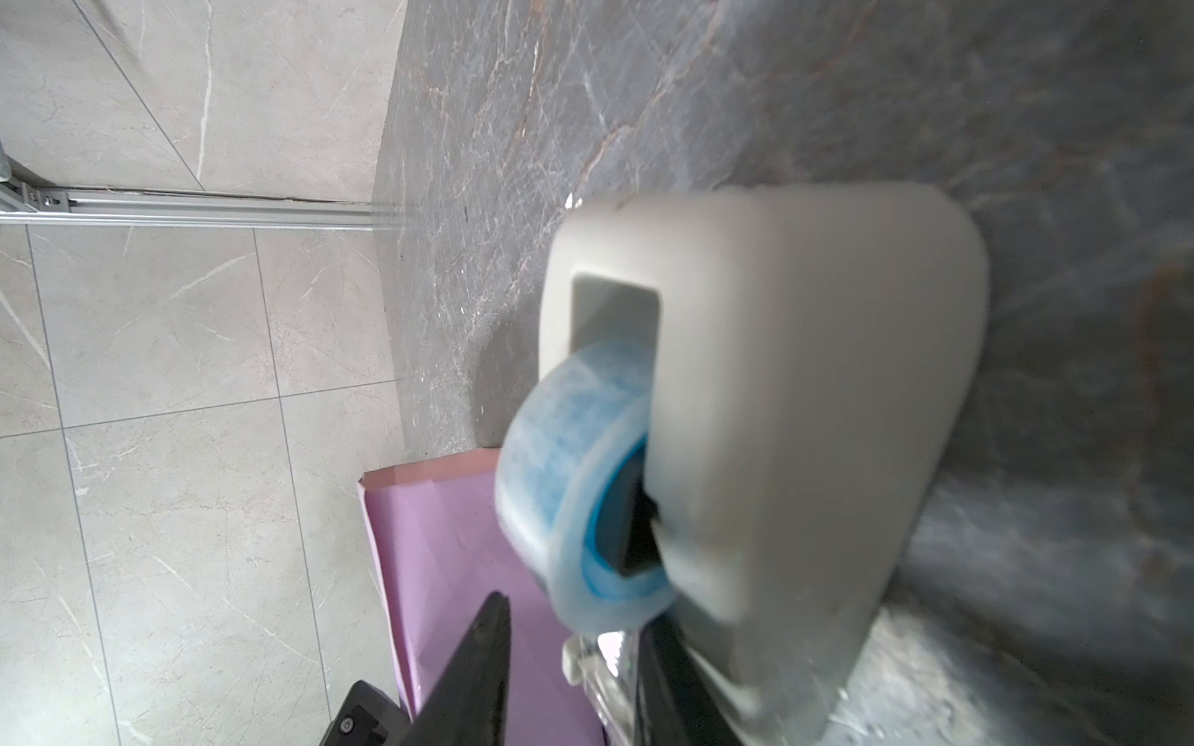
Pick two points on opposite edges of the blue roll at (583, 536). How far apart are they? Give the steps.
Actual size ≈ 4.5 cm
Opposite edges: (569, 357), (592, 636)
Size in the image = √((592 − 569)² + (636 − 357)²) = 280 px
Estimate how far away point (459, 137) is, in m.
0.259
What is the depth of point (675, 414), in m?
0.053
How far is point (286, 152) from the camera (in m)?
0.556
